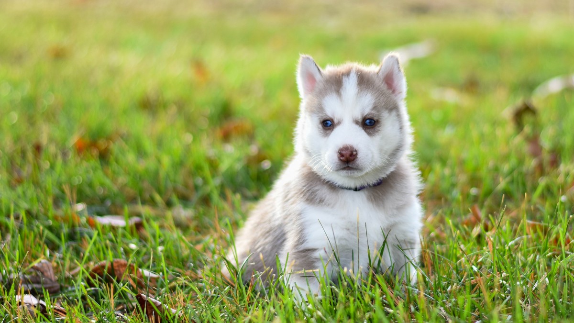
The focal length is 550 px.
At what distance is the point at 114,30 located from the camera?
1040cm

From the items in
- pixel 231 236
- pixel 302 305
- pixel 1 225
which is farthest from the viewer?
pixel 1 225

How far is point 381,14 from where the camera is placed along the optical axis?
16.8 m

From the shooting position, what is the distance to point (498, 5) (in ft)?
64.5

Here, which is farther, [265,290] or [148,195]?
[148,195]

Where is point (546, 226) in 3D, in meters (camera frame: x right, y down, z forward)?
(1.59, 0.40, 3.38)

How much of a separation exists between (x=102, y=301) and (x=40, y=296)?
0.44 m

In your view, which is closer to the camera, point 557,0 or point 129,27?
point 129,27

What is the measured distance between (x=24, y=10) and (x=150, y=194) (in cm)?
845

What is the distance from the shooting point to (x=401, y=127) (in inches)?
125

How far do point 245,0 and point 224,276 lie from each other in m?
16.2

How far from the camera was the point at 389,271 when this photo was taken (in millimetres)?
2922

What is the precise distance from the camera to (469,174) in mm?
4461

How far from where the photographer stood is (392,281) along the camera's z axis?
278 cm

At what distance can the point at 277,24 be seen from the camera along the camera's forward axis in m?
14.0

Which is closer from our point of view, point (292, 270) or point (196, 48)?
point (292, 270)

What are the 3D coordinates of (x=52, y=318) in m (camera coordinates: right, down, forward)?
(-1.14, 0.76, 2.69)

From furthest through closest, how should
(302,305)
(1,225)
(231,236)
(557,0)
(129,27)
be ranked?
(557,0) > (129,27) > (1,225) > (231,236) > (302,305)

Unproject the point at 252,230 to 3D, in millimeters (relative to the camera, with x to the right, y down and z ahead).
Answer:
(-214, 428, 3404)

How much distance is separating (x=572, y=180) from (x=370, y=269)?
2247 mm

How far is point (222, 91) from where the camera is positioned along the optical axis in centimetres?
677

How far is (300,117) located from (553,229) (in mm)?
1638

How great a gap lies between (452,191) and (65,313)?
2.86 metres
